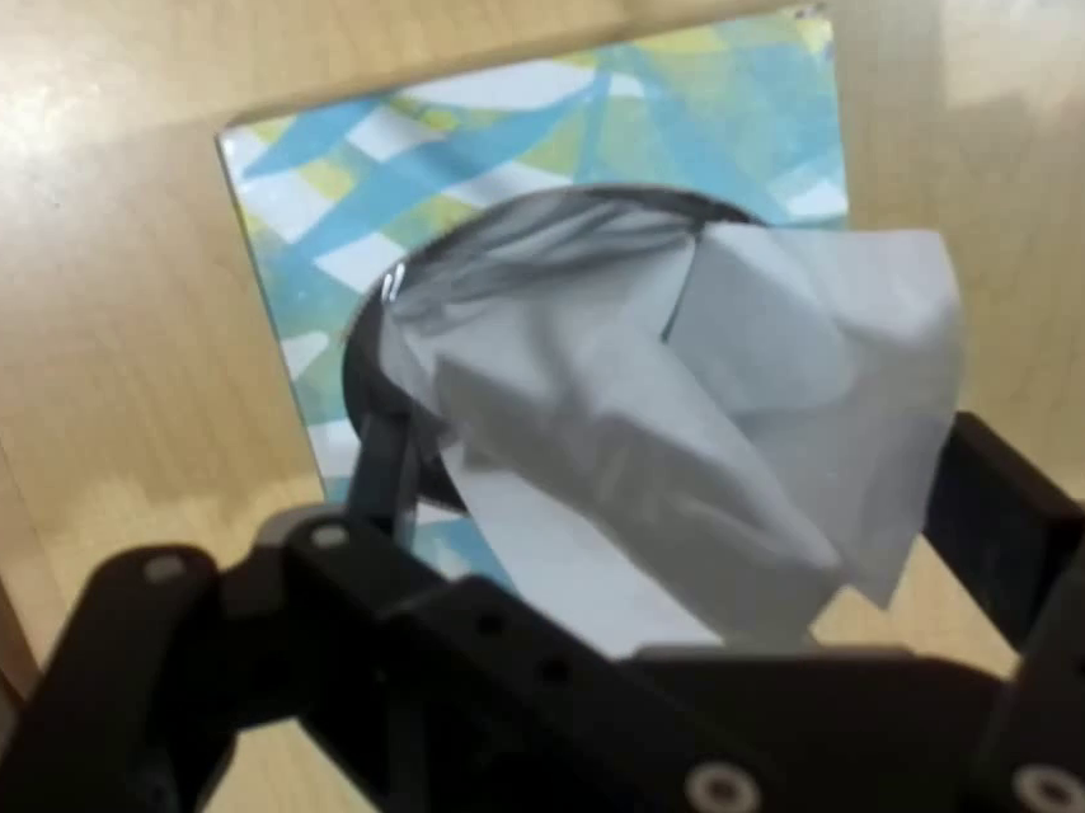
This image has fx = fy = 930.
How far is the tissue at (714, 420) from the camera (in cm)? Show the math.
Physical size ~ 8.5 cm
Edge pixels: (437, 420), (952, 420)
Apparent size = 952 - 437 = 515 px
Depth = focal length * physical size / apparent size = 930 * 8.5 / 515 = 15.3 cm
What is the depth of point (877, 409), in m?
0.149
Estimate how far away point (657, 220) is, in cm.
17.3
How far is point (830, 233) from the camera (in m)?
0.162
